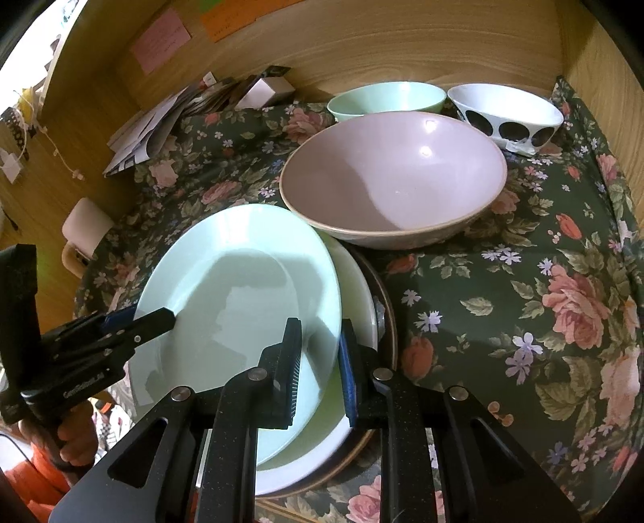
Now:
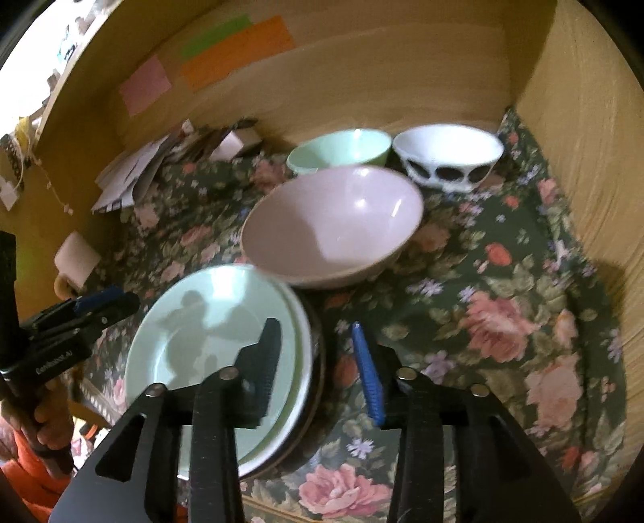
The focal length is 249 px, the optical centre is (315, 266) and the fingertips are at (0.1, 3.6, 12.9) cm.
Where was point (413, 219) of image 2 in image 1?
[496, 176]
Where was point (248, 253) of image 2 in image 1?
[290, 201]
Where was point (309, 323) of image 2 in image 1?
[370, 291]
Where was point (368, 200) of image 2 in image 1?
[434, 149]
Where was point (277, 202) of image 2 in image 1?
[320, 147]
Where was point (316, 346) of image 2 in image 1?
[382, 320]
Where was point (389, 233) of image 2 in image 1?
[465, 190]
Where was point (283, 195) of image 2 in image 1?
[327, 140]
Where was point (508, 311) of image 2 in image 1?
[586, 291]
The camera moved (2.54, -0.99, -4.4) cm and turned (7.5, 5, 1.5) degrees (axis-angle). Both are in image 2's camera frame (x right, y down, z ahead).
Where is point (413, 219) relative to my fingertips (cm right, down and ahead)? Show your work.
Same point in image 1: (496, 176)
Lens distortion: too large to triangulate
Depth ≈ 17.1 cm
Right of the camera ≈ 7.3 cm
Down from the camera ≈ -3.5 cm
Offset = (right, down, depth) − fingertips = (7.3, -3.5, 17.1) − (0.1, 3.6, 12.9) = (7.2, -7.1, 4.2) cm
Between the fingers? no
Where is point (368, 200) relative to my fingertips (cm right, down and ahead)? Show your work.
Same point in image 1: (434, 149)
Lens distortion: too large to triangulate
Depth ≈ 24.2 cm
Right of the camera ≈ 5.4 cm
Down from the camera ≈ -6.7 cm
Offset = (right, down, depth) − fingertips = (5.4, -6.7, 24.2) − (0.1, 3.6, 12.9) = (5.3, -10.3, 11.3) cm
Between the fingers? no
